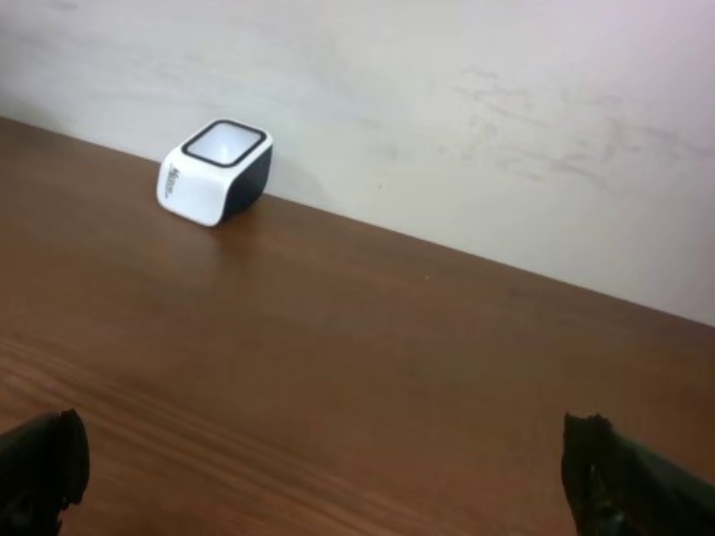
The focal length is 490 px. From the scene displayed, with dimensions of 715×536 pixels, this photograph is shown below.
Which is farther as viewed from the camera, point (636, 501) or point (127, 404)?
point (127, 404)

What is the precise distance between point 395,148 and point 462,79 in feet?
0.341

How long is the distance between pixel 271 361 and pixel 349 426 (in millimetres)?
78

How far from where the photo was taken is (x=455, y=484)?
30.5 cm

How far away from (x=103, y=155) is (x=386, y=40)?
0.400 meters

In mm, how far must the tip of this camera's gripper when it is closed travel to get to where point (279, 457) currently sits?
212

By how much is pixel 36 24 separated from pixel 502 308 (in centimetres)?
68.8

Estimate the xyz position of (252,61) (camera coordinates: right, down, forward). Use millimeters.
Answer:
(-127, -249, 570)

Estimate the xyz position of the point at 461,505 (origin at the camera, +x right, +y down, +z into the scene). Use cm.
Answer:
(6.1, 14.1, 29.3)

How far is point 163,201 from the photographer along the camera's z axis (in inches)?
20.64

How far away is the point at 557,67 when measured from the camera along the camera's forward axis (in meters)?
0.511

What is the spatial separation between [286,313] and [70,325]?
0.170 meters

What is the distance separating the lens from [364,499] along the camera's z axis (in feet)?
0.915

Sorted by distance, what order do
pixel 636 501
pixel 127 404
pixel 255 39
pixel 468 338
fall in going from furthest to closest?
pixel 255 39 > pixel 468 338 > pixel 127 404 > pixel 636 501

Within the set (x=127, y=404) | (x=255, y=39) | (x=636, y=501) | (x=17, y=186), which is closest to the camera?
(x=636, y=501)

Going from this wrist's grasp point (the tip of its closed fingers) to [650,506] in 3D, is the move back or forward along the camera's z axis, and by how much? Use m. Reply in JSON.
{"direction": "back", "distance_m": 0.020}

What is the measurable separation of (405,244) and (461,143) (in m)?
0.133

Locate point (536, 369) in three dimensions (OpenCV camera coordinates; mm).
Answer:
(155, 89, 437)

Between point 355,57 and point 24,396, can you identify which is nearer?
point 24,396

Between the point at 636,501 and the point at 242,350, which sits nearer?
the point at 636,501

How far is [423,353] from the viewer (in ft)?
1.369

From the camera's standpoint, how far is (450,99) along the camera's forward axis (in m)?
0.546

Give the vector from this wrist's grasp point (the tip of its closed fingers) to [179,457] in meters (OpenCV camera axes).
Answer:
(-0.093, 0.075, 0.175)

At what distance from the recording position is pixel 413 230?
2.055 ft

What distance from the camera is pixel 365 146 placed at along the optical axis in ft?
1.932

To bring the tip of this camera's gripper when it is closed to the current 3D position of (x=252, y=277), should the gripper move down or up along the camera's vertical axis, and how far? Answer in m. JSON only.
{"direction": "up", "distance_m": 0.025}

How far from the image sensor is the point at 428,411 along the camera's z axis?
1.169 feet
